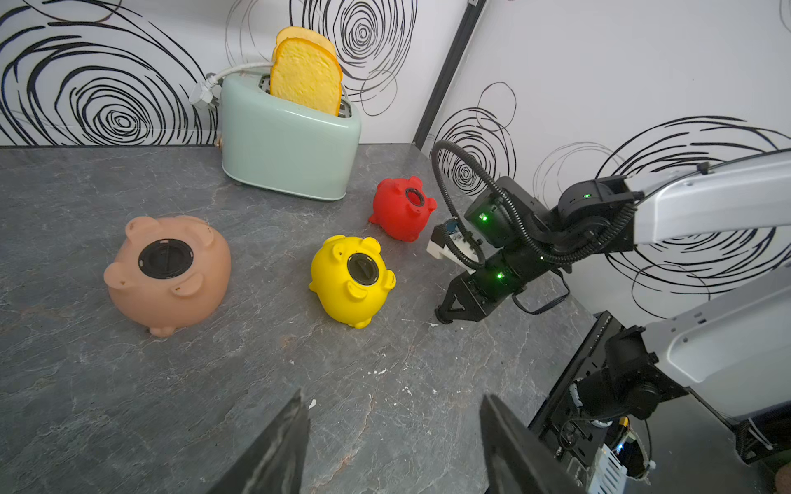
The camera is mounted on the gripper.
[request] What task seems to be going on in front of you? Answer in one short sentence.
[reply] It isn't clear, but a robot arm seems to be set up for handling the objects on the table.
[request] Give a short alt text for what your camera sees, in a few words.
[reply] Pig-shaped containers and a toaster on a grey table
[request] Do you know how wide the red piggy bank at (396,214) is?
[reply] 4.4 in
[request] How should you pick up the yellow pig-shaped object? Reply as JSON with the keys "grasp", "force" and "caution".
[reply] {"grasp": "close the fingers around opposite sides of its rounded body", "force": "gentle but firm", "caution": "its round shape could roll or slip, so centre the grip before lifting"}
